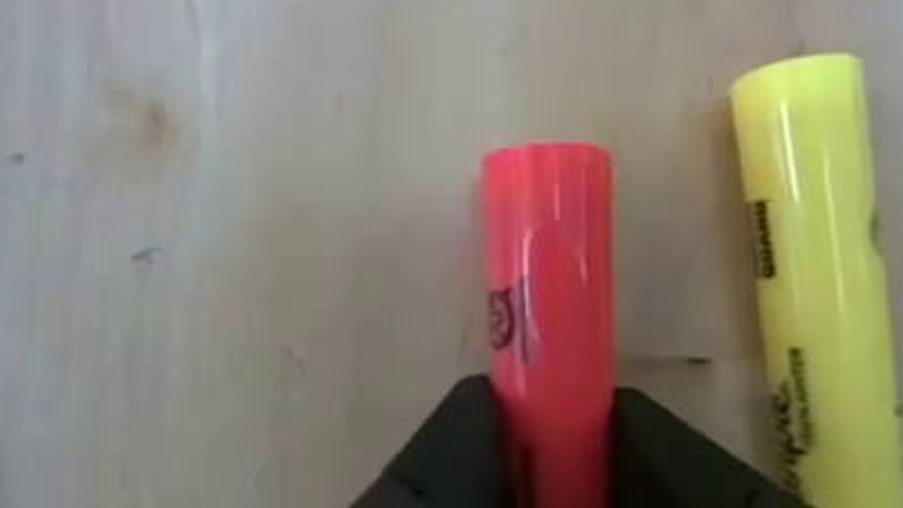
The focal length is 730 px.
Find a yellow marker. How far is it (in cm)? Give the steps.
Location: (823, 306)
Edge pixels: (757, 315), (886, 301)
Size in pixels = √((886 - 757)² + (315 - 301)²) = 130 px
True size ≈ 1.8 cm
Distance from the camera = focal length × true size / size in pixels = 730 × 1.8 / 130 = 10.1 cm
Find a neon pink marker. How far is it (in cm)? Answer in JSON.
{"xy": [544, 306], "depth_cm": 9.2}
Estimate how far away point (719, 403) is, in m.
0.114
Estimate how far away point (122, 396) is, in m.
0.104
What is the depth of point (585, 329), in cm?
9.3
